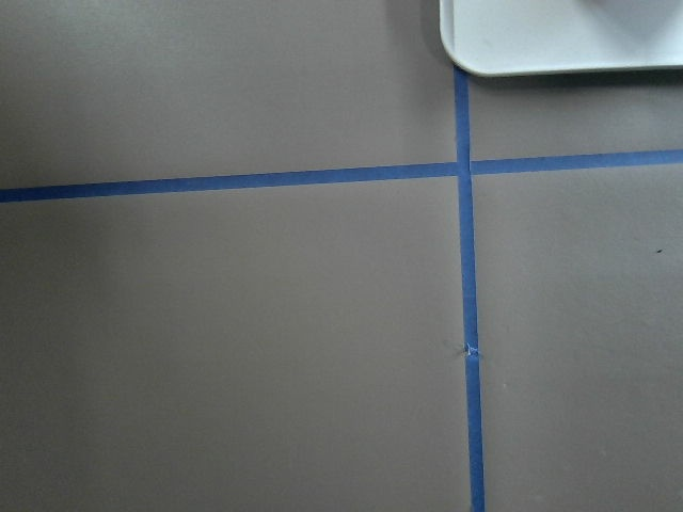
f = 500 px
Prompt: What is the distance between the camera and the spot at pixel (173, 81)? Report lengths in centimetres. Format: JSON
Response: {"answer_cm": 36.7}

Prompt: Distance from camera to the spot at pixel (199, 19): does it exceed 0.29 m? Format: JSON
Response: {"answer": true}

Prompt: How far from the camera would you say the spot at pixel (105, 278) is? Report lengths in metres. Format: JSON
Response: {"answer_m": 0.375}

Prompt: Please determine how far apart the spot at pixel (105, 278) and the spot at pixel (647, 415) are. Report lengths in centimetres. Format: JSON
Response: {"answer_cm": 41.3}

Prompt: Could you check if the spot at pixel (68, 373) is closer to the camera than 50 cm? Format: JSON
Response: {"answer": true}

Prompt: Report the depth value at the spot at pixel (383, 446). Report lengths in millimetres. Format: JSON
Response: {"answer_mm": 370}

